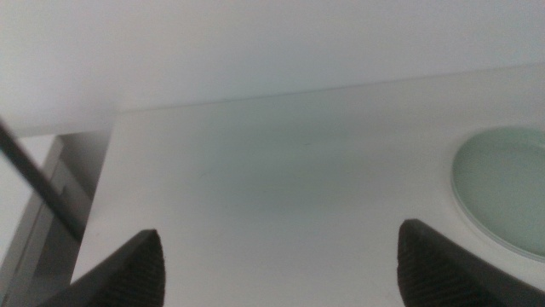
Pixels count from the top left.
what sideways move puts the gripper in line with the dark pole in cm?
left by 26 cm
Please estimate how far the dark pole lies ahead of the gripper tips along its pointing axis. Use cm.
~26 cm
